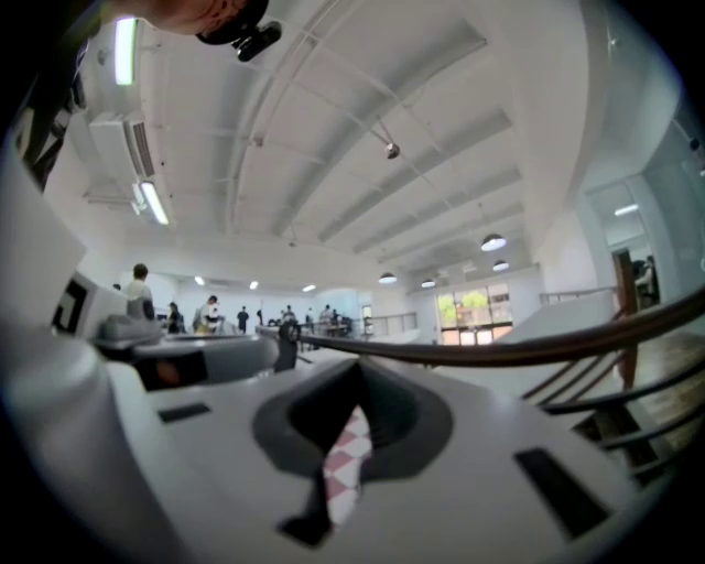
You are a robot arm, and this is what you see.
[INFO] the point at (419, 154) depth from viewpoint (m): 2.49
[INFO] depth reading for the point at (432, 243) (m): 5.02
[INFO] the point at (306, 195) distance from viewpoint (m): 3.08
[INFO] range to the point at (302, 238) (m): 4.72
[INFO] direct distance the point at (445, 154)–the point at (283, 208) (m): 3.58
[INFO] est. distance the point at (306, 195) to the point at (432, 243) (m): 4.01
